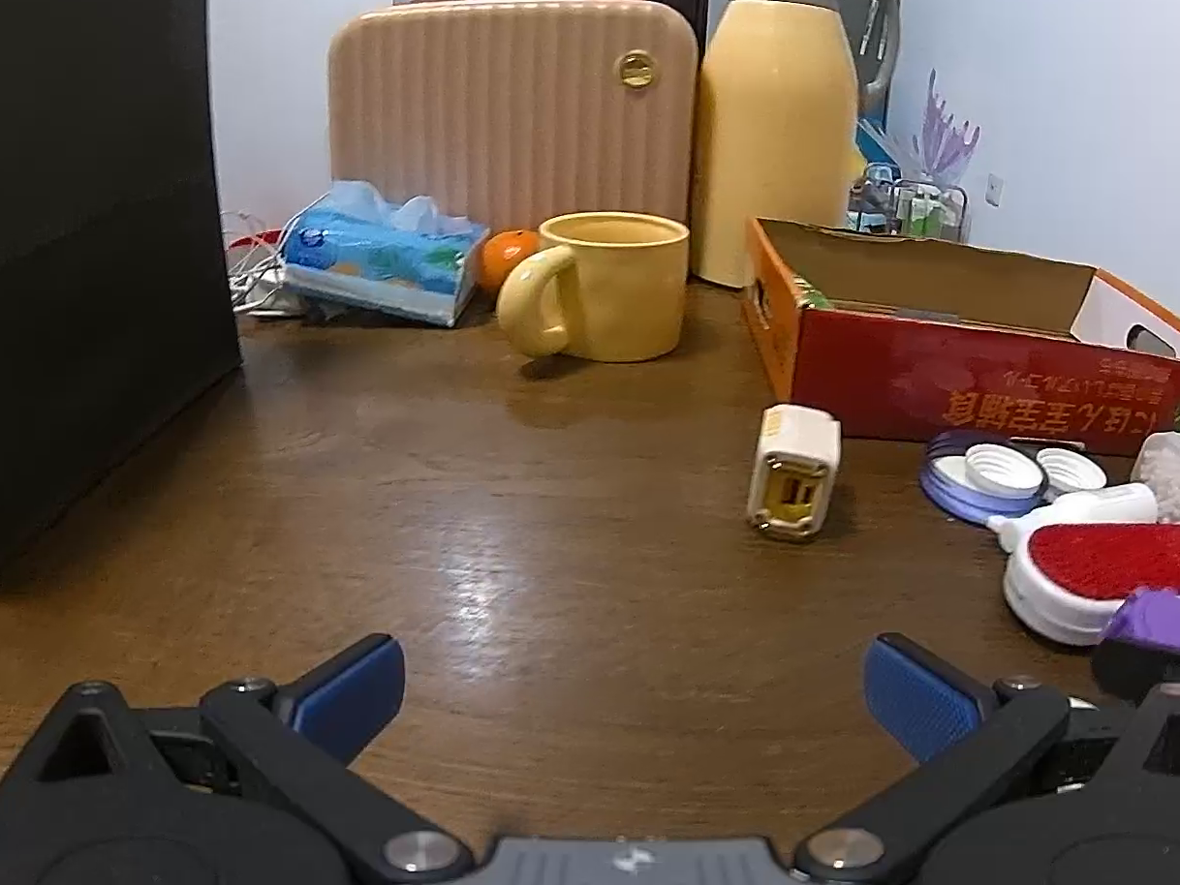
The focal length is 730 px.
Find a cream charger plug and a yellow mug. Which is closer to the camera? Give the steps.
Cream charger plug: pixel (792, 474), depth ≈ 28.9 cm
Yellow mug: pixel (606, 286), depth ≈ 42.0 cm
Depths: 28.9 < 42.0
Answer: cream charger plug
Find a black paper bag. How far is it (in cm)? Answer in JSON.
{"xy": [40, 203], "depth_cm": 23.1}
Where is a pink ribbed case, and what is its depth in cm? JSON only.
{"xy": [510, 106], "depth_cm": 51.4}
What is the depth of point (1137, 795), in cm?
5.8
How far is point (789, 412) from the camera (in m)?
0.310
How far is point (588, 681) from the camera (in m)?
0.229
